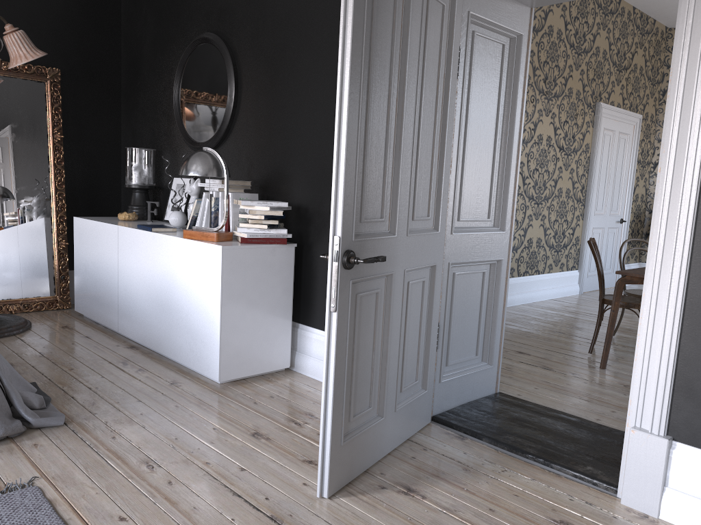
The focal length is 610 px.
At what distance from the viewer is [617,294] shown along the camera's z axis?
454cm

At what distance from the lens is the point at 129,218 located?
16.7ft

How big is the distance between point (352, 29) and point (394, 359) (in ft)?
4.81

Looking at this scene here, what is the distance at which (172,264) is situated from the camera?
406 cm

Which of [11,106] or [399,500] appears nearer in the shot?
[399,500]

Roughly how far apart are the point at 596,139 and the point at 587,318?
8.88ft

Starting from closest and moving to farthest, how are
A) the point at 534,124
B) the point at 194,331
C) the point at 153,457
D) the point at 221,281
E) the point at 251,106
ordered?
the point at 153,457 < the point at 221,281 < the point at 194,331 < the point at 251,106 < the point at 534,124

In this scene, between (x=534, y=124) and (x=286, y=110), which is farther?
(x=534, y=124)

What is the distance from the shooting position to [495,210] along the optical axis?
3655mm

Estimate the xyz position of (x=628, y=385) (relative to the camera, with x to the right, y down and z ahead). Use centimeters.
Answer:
(195, 78, 426)

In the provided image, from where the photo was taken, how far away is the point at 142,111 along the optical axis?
5672 mm

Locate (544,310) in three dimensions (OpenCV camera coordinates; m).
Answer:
(2.20, 0.41, 6.89)

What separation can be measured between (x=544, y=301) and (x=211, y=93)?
4.79 metres

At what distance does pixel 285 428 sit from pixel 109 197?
3841 millimetres

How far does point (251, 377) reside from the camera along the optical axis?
399 cm

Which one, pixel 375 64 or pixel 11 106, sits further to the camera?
pixel 11 106

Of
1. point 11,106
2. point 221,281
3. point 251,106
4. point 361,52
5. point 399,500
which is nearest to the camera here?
point 361,52

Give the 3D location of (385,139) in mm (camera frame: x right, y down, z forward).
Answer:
(146, -572, 2572)

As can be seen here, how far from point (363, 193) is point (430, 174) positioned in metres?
0.68

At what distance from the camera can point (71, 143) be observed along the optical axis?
18.7ft

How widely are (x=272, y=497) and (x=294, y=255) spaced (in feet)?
6.11

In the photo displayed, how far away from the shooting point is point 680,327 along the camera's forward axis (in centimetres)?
241

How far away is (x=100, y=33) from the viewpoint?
575 cm
